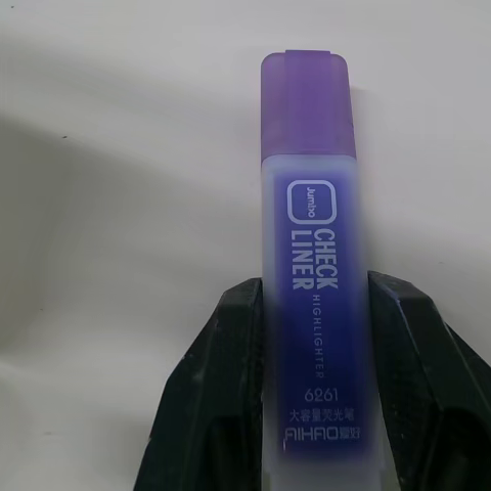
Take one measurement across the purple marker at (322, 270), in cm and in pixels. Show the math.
Actual span ≈ 2.3 cm
Edges: (263, 270), (367, 270)
Span in the image = 367 − 263 = 104 px
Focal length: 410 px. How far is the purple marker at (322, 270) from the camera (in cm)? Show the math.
Depth = focal length × actual span / span in the image = 410 × 2.3 / 104 = 9.1 cm
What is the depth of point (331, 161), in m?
0.098
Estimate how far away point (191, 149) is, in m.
0.127
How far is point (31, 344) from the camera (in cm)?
10.6
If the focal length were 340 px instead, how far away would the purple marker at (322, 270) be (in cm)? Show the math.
Depth = focal length × actual span / span in the image = 340 × 2.3 / 104 = 7.5 cm
